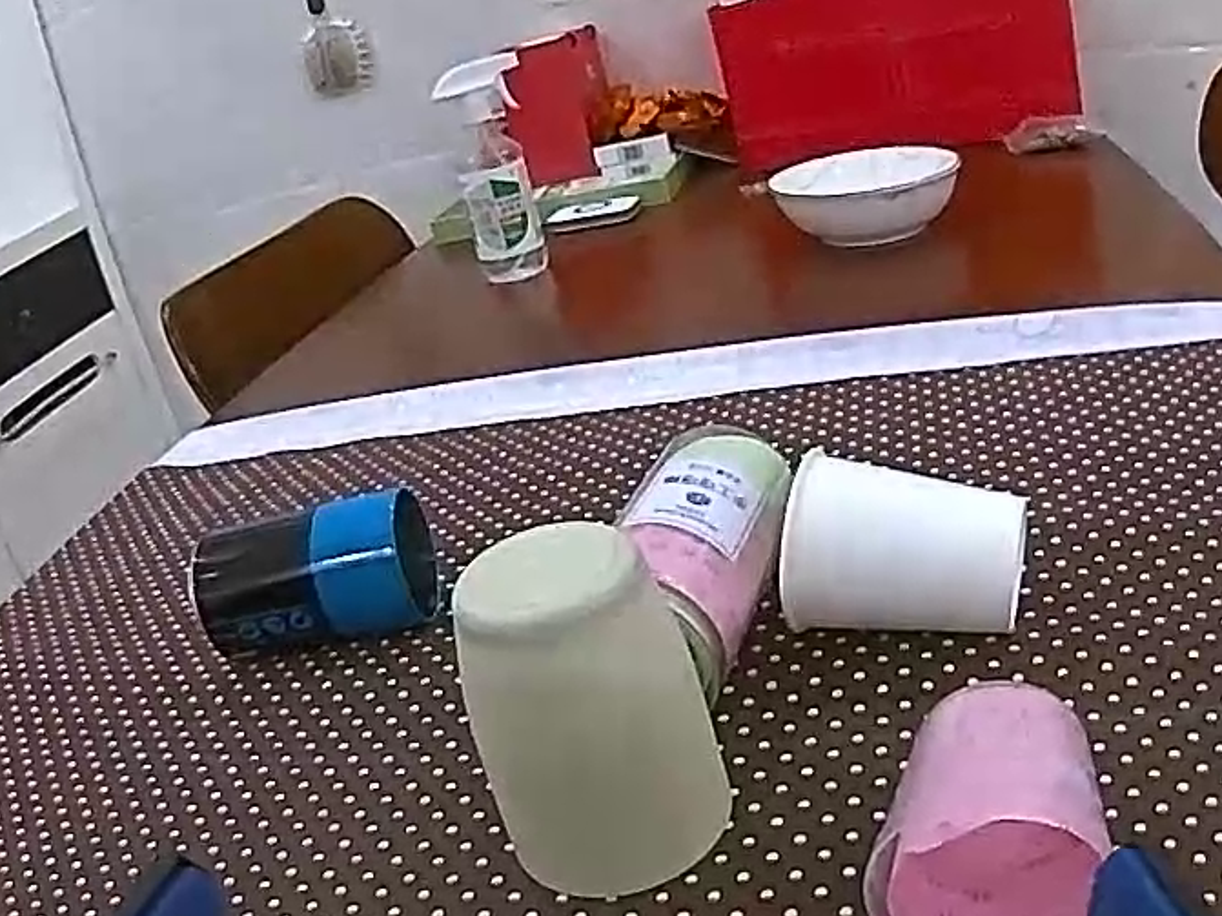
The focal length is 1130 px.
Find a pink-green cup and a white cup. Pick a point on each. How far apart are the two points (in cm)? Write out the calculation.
Pink-green cup: at (714, 523), depth ≈ 43.3 cm
White cup: at (896, 547), depth ≈ 41.2 cm
Difference in the image plane ≈ 6.8 cm
Depth difference = 43.3 − 41.2 = 2.1 cm
Total distance = √(difference in the image plane² + depth difference²) = √(6.8² + 2.1²) = 7.1 cm
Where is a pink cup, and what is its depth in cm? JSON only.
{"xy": [989, 858], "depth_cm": 27.9}
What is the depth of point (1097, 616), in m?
0.426
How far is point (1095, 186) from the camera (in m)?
0.960
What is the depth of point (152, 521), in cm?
73.4
